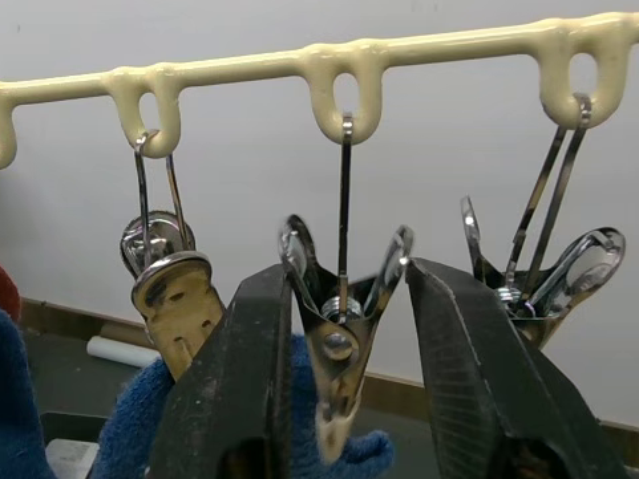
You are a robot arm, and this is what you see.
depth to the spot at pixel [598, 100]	4.6in
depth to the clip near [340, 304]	4.4in
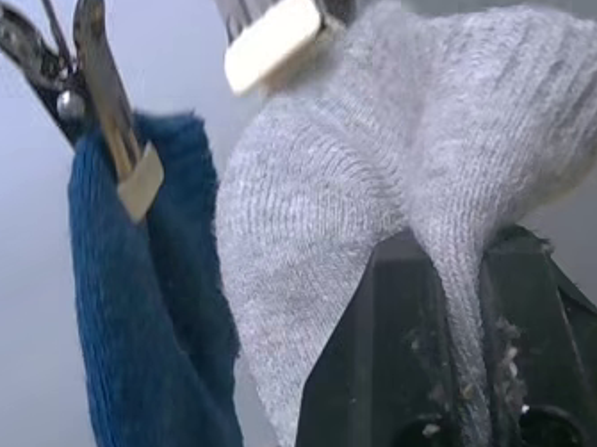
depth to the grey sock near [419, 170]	4.0in
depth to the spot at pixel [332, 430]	2.7in
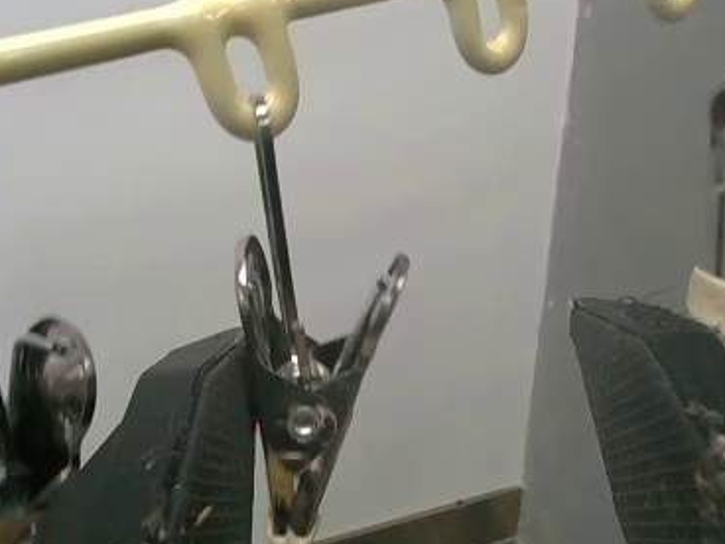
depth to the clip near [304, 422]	4.1in
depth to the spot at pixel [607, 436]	3.8in
